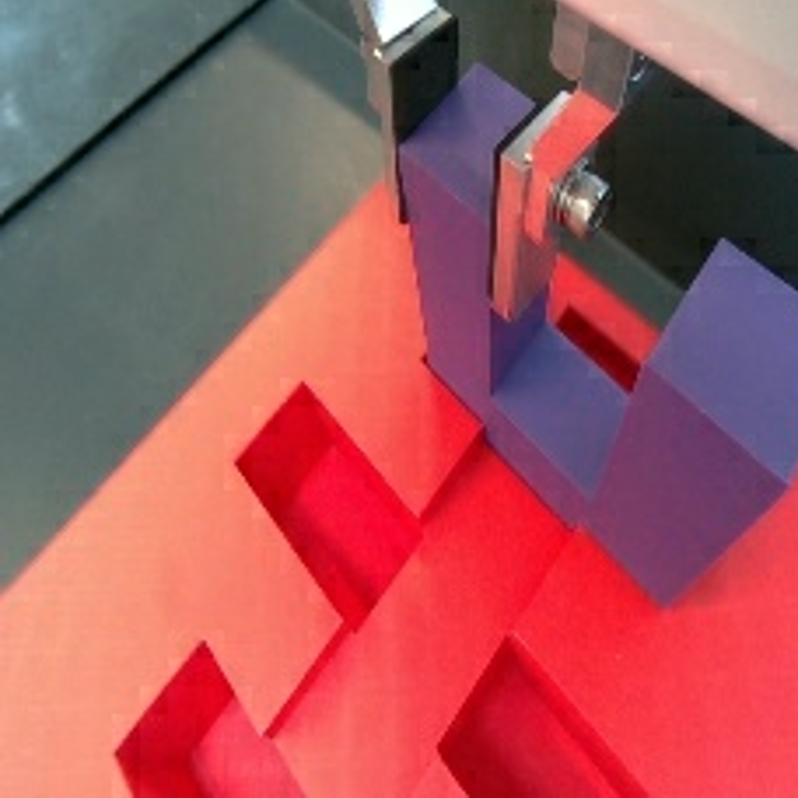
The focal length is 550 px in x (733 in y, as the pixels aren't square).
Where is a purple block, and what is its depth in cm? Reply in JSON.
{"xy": [743, 376], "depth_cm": 10.5}
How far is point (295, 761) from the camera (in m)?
0.166
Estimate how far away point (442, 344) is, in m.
0.183
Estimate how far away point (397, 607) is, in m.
0.182
